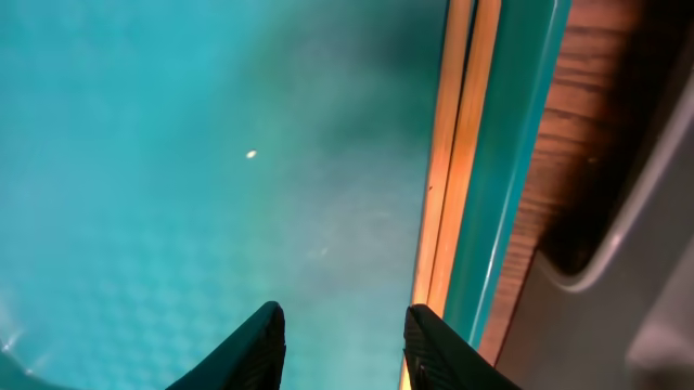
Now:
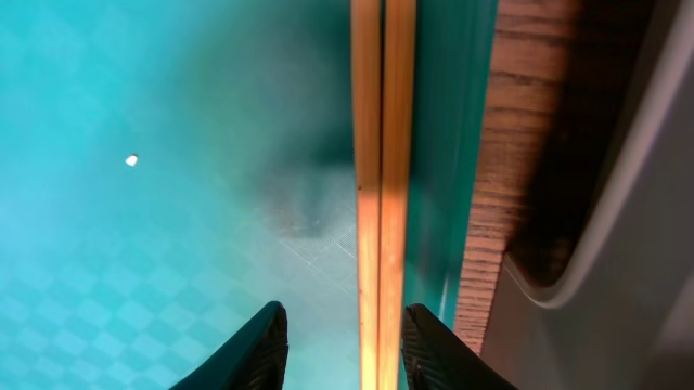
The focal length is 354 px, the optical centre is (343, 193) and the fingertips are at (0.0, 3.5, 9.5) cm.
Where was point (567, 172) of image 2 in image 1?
[592, 188]
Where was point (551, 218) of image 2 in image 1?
[576, 223]
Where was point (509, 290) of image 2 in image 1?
[537, 278]
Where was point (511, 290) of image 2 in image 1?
[539, 278]
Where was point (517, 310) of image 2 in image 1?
[543, 294]
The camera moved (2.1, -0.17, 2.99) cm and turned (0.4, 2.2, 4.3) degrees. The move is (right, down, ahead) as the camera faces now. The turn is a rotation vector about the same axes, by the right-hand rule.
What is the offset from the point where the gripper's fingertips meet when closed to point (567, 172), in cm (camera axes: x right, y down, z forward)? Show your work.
Match in image 1: (592, 188)
Lens distortion: small
Corrected for the turn = (592, 188) rotated by (-0.4, -2.2, -4.3) degrees = (571, 173)
Shift in x = 571 - 567 = 4 px, too small to triangulate
Depth: about 9.7 cm
Right of the camera = (x - centre x) * depth / focal length = (567 - 343) * 9.7 / 354 = 6.1 cm
Down from the camera = (y - centre y) * depth / focal length = (172 - 193) * 9.7 / 354 = -0.6 cm
From the fingertips = (right, down, depth) - fingertips = (6.1, -0.6, 9.7) - (0.0, 3.5, 9.5) = (6.1, -4.1, 0.2) cm
If I closed now, would that point be between the fingertips? no
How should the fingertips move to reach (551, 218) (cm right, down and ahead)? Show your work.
Match in image 1: (576, 223)
Lens distortion: small
Corrected for the turn = (576, 223) rotated by (-0.4, -2.2, -4.3) degrees = (559, 208)
Shift in y = 208 - 218 = -10 px
Pixels from centre = 208 - 193 = 15 px
Depth = (focal length * move down - pixels from centre * move ahead) / shift = (354 * (-0.17) - 15 * 2.99) / (-10) = (-60.18 - 44.85) / (-10) = -105.03 / (-10) = 10.5 cm
Right of the camera = (x - centre x) * depth / focal length = (551 - 343) * 10.5 / 354 = 6.2 cm
Down from the camera = (y - centre y) * depth / focal length = (218 - 193) * 10.5 / 354 = 0.7 cm
From the fingertips = (right, down, depth) - fingertips = (6.2, 0.7, 10.5) - (0.0, 3.5, 9.5) = (6.2, -2.8, 1.0) cm
If I closed now, would that point be between the fingertips? no
